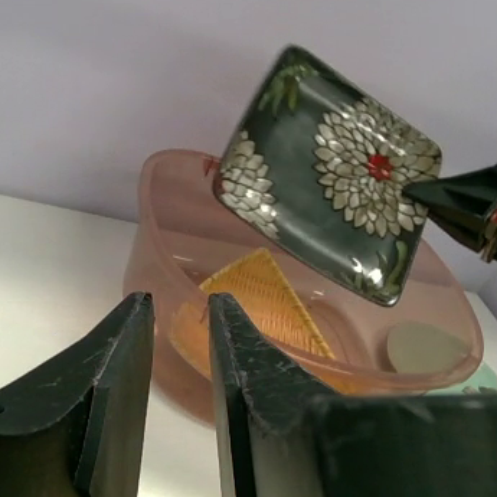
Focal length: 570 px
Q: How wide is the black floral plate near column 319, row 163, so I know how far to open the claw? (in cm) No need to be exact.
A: 19 centimetres, roughly.
